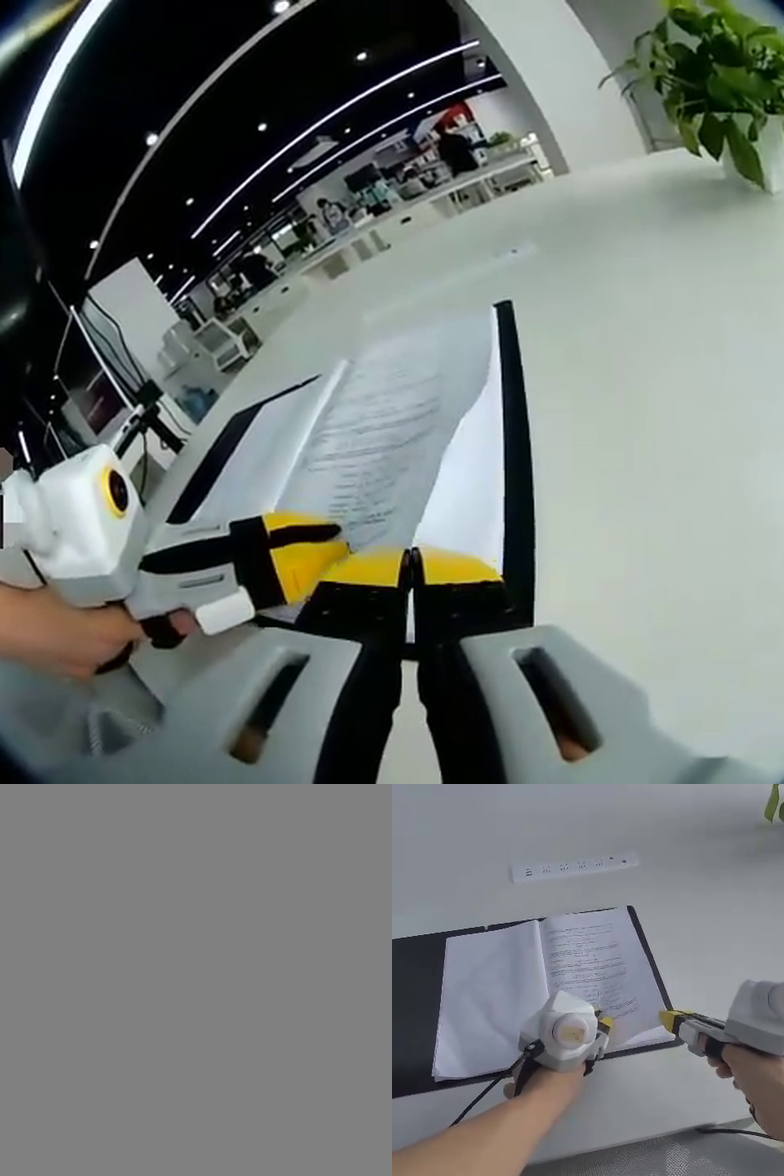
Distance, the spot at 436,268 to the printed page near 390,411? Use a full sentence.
The printed page near 390,411 lies at a distance from the spot at 436,268 of about 377 mm.
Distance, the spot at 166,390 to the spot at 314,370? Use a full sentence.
The spot at 314,370 lies at a distance from the spot at 166,390 of about 4125 mm.
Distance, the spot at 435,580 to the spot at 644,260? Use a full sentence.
The spot at 644,260 lies at a distance from the spot at 435,580 of about 350 mm.
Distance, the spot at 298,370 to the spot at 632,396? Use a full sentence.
The spot at 632,396 lies at a distance from the spot at 298,370 of about 483 mm.
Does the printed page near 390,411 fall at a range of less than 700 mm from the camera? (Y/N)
Y
